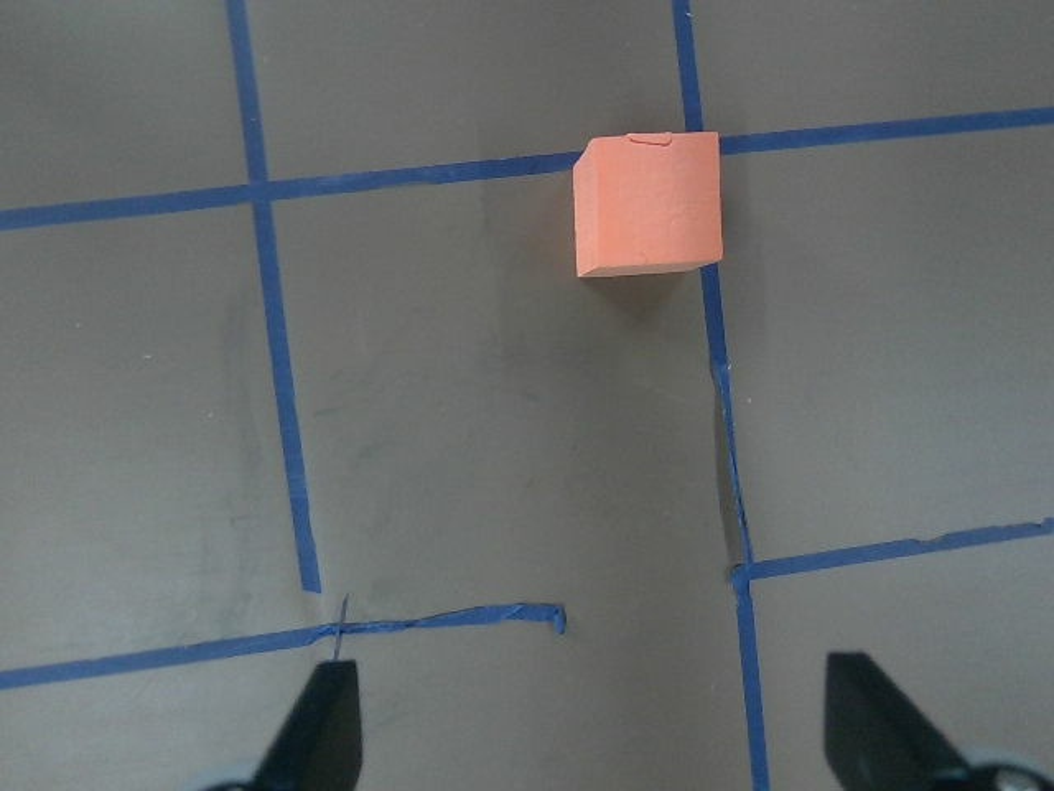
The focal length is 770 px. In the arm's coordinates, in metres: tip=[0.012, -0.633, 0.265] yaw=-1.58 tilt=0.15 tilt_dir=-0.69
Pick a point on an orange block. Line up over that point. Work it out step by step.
Orange block: pixel (646, 188)
Where the gripper would land: (512, 509)
Gap right in the picture: about 0.063 m
Gap up in the picture: about 0.157 m
Picture right, in the arm's axes = (cos(yaw), sin(yaw)) = (cos(-1.58), sin(-1.58)) = (-0.009, -1.000)
Picture up, in the arm's axes = (-sin(yaw), cos(yaw)) = (1.000, -0.009)
Move = gap right * picture right + gap up * picture up = 0.063 * (-0.009, -1.000) + 0.157 * (1.000, -0.009) = (0.156, -0.064) m
New position = tip + move = (0.012, -0.633) + (0.156, -0.064) = (0.168, -0.697) m
Length of the move = sqrt(0.156^2 + (-0.064)^2) = 0.169 m
Lined up before moving (within 0.02 m)? 0.169 >= 0.02, so no
